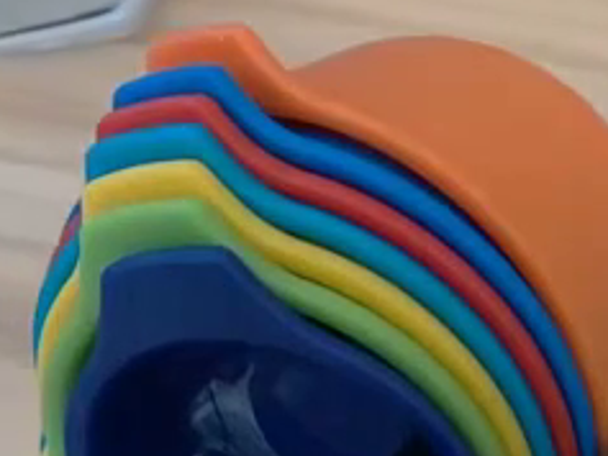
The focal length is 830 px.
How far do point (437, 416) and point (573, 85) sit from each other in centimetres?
28.8

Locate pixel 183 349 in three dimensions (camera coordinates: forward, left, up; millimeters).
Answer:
(100, 13, -14)

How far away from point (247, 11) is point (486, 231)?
0.987ft

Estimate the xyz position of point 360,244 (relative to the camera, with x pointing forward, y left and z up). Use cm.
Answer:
(8.5, -0.6, -0.2)

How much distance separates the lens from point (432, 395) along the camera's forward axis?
0.082 m

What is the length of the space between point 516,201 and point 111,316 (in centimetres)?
4.6

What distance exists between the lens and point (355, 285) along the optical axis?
8.4cm

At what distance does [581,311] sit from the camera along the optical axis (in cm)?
9.0

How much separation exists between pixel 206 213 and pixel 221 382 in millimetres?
31

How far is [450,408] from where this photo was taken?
0.082 metres

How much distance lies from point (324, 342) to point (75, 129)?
0.322m

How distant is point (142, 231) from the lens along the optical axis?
0.299 ft

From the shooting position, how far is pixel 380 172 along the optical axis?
88 millimetres

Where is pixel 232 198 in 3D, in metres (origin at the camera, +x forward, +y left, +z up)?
(0.088, 0.007, 0.003)

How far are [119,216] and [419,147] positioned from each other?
0.105 feet

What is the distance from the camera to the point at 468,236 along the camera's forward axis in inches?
3.36

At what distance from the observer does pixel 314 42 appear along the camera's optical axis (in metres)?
0.364

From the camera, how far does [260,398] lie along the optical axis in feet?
0.361
